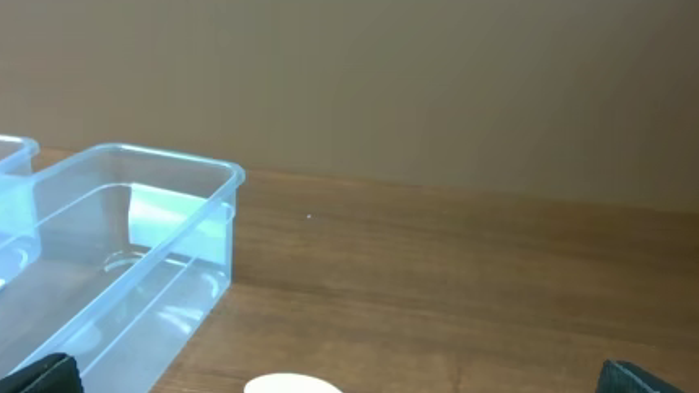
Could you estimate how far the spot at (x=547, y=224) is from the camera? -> 57.5 centimetres.
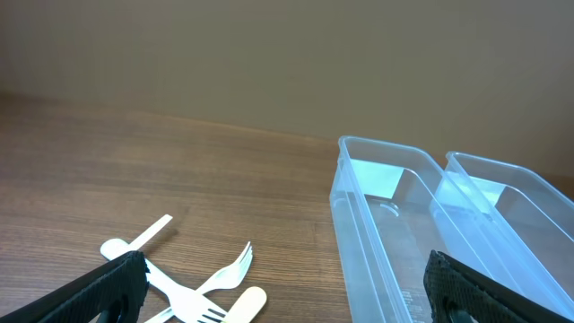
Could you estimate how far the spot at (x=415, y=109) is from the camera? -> 61.2 centimetres.
